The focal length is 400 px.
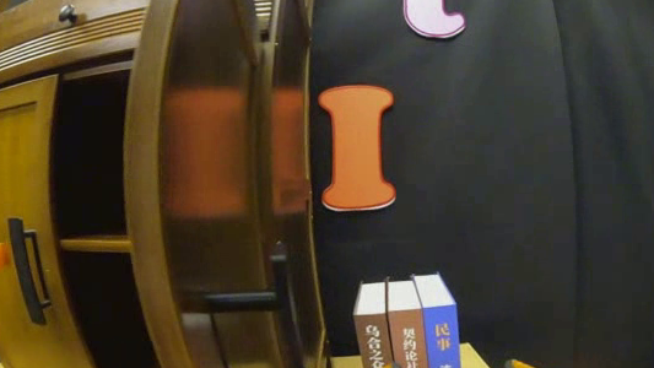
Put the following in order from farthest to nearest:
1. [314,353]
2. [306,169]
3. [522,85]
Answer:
[522,85]
[306,169]
[314,353]

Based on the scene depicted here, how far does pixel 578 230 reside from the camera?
0.815 meters

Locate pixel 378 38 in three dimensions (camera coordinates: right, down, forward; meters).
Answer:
(0.110, -0.405, 0.900)

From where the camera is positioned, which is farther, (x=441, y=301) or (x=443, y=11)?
(x=443, y=11)

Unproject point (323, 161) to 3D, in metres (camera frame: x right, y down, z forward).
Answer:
(-0.009, -0.058, 0.900)

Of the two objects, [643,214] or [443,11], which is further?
[443,11]

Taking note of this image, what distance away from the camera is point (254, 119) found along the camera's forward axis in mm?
384

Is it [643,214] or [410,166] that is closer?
[643,214]

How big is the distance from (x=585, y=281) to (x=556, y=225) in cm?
18.3

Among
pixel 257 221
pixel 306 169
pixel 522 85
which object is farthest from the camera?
pixel 522 85

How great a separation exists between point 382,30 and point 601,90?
22.44 inches

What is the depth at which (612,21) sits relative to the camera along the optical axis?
67.2 cm

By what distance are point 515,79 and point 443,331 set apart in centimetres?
74.7

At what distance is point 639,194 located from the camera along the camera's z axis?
61.6cm

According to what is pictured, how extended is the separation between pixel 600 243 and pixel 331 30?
0.882m

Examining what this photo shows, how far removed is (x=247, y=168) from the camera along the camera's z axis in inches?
13.75

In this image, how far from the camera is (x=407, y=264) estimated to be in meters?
0.879

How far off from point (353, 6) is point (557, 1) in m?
0.587

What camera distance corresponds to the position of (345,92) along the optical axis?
0.897 meters

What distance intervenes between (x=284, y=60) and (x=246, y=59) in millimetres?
140

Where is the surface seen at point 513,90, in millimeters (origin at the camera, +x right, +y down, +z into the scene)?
(447, -267, 854)

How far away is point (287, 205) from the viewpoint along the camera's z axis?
493mm

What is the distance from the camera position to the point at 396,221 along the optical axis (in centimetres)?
88.4
